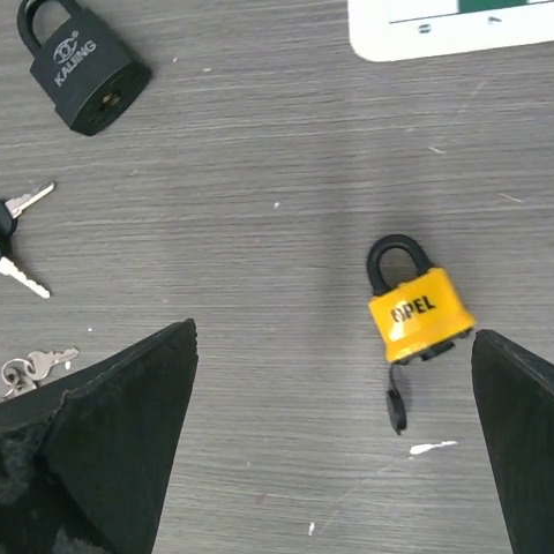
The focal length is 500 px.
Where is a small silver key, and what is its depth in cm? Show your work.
Pixel: (52, 358)
Endpoints: (27, 367), (70, 363)
Apparent size = √((70 - 27)² + (367 - 363)²) = 43 px
Real size ≈ 2.9 cm
Depth = focal length × real size / apparent size = 500 × 2.9 / 43 = 33.7 cm
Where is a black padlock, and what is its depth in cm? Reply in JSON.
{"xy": [92, 74], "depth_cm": 27.9}
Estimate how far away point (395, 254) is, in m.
0.283
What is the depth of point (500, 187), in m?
0.271
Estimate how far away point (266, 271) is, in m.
0.296
